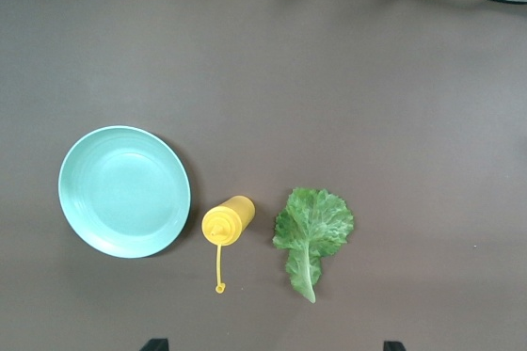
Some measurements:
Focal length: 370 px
The correct sideways move for the gripper to avoid the green lettuce leaf @ (314,224) is to the left.
Moving the yellow squeeze bottle @ (227,220) over to the green lettuce leaf @ (314,224) requires a horizontal shift in the frame to the right.
The vertical direction in the image that takes the gripper toward the yellow squeeze bottle @ (227,220) is up.
